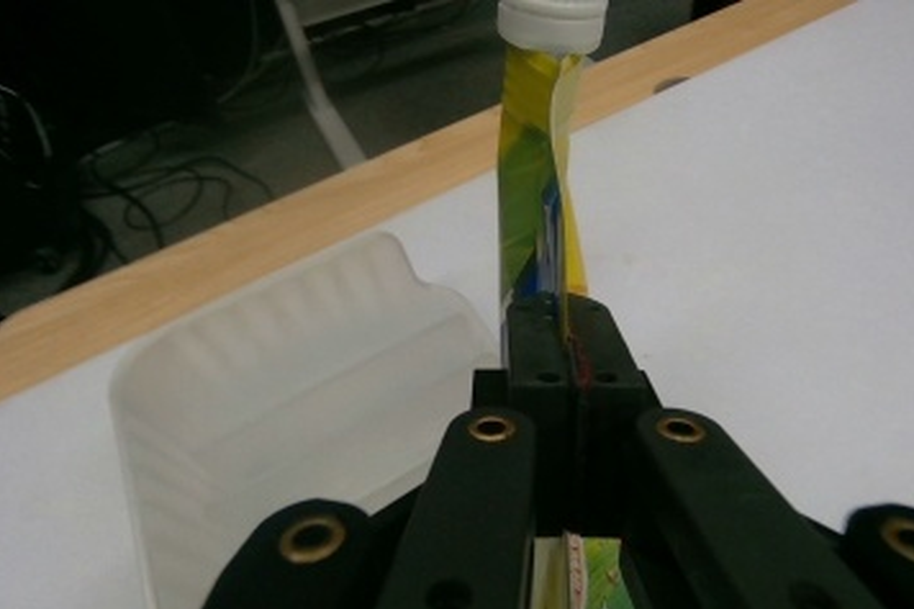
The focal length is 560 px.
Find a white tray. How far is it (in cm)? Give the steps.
Pixel: (247, 425)
Endpoints: (125, 504), (470, 305)
Apparent span = √((470 - 125)² + (504 - 305)²) = 398 px
Actual span ≈ 17.8 cm
Distance = focal length · actual span / apparent span = 560 · 17.8 / 398 = 25.0 cm
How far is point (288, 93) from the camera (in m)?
1.714
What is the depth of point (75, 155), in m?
1.590
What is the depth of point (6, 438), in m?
0.304
